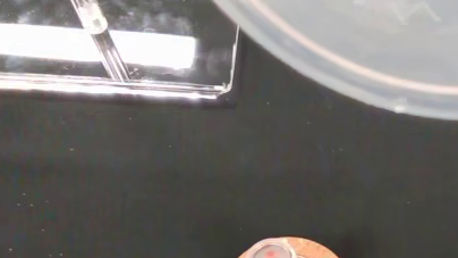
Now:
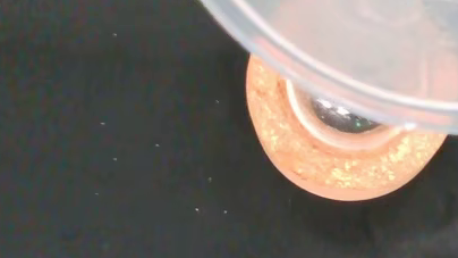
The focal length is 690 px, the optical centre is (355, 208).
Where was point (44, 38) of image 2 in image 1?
out of view
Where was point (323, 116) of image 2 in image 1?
out of view
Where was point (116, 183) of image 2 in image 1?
out of view
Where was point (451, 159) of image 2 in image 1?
out of view
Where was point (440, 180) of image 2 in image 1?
out of view
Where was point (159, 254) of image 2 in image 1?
out of view
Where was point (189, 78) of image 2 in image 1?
out of view
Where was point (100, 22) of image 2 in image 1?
out of view
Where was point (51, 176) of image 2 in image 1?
out of view
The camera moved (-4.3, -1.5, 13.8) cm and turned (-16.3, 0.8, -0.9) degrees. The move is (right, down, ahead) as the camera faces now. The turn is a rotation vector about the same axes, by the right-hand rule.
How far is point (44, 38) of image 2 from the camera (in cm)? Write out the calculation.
Match in image 1: out of view, so can't triangulate
Depth by eye ≈ 27.8 cm
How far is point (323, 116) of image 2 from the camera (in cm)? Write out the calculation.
Match in image 1: out of view, so can't triangulate
Depth by eye ≈ 24.8 cm
